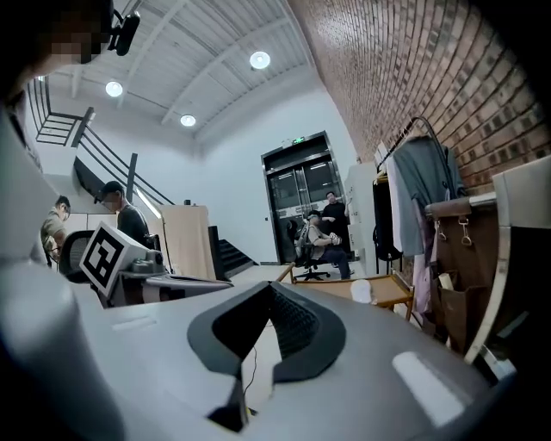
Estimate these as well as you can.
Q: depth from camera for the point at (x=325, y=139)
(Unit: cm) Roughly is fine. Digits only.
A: 290
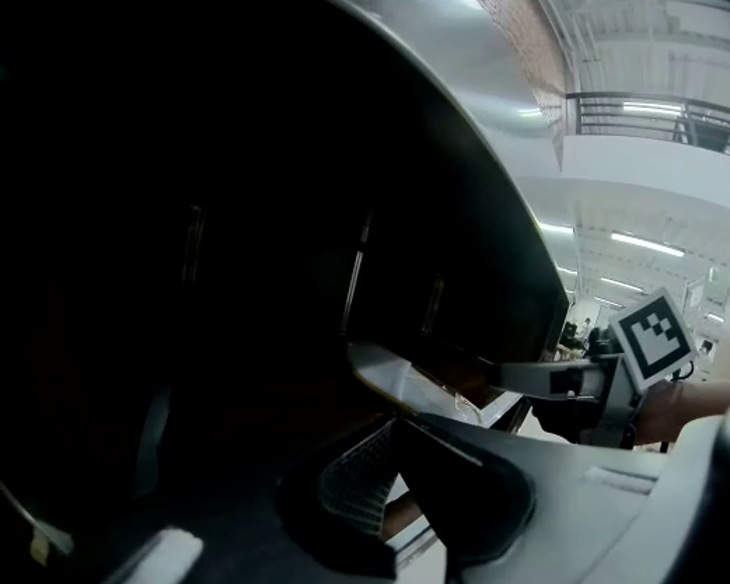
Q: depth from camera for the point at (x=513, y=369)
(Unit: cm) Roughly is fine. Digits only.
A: 17
